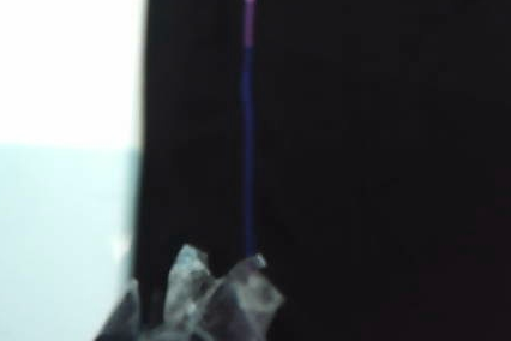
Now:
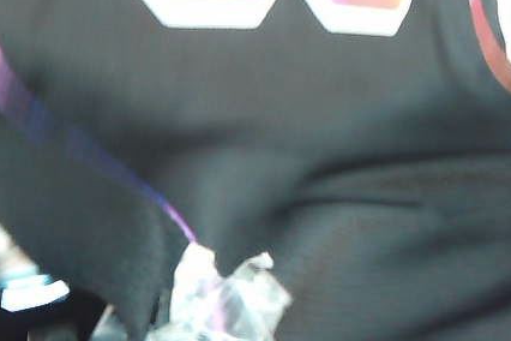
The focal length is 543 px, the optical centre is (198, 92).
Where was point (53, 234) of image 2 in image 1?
out of view
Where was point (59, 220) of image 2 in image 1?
out of view
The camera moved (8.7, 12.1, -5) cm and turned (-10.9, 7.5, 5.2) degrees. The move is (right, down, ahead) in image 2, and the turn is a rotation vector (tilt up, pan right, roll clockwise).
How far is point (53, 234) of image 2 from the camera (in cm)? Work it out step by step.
Match in image 1: out of view, so can't triangulate
Estimated depth ≈ 20.7 cm
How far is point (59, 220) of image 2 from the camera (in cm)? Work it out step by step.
Match in image 1: out of view, so can't triangulate
Estimated depth ≈ 21.1 cm
